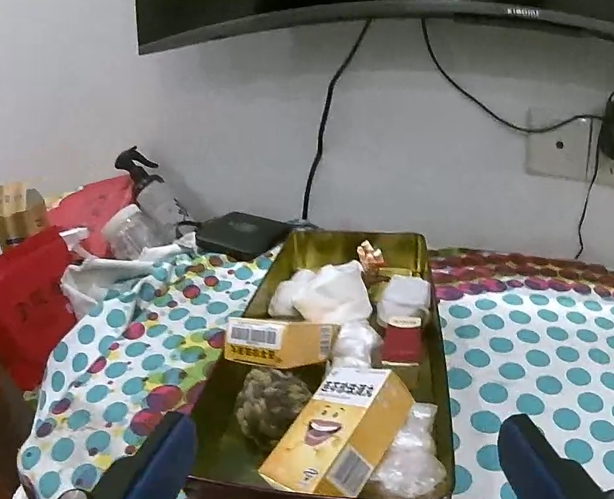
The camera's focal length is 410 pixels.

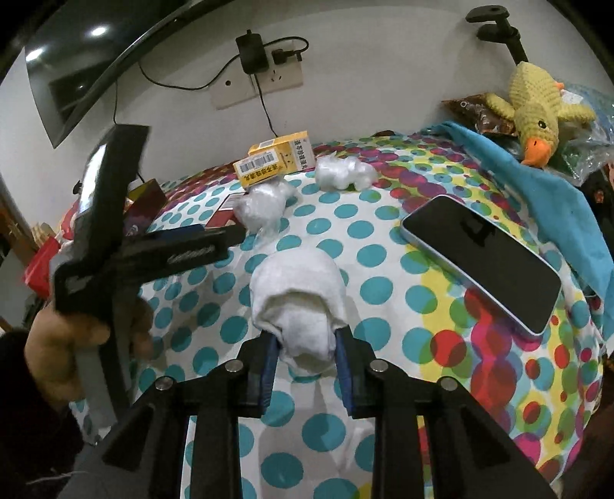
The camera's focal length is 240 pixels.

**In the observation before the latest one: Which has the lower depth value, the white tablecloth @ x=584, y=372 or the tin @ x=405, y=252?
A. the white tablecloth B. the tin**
A. the white tablecloth

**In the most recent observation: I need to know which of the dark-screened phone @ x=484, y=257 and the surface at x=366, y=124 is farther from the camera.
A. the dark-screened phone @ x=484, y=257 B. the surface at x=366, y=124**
B. the surface at x=366, y=124

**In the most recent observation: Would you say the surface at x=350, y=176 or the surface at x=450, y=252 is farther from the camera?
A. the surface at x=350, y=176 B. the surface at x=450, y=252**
A. the surface at x=350, y=176

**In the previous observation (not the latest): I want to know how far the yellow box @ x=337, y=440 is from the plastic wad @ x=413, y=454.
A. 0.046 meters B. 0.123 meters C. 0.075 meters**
A. 0.046 meters

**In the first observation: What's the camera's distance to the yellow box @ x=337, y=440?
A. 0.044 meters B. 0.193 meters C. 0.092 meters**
B. 0.193 meters

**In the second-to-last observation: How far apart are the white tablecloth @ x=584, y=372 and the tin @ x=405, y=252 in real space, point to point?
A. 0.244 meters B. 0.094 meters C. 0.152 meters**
A. 0.244 meters

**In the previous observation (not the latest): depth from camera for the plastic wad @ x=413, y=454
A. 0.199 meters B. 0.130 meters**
A. 0.199 meters

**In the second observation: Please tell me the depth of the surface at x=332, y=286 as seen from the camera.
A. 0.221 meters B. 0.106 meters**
B. 0.106 meters

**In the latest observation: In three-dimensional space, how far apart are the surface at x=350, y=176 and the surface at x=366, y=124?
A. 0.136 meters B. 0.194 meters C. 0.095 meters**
B. 0.194 meters

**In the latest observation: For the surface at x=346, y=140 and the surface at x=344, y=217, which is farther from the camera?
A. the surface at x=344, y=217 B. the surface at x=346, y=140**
B. the surface at x=346, y=140

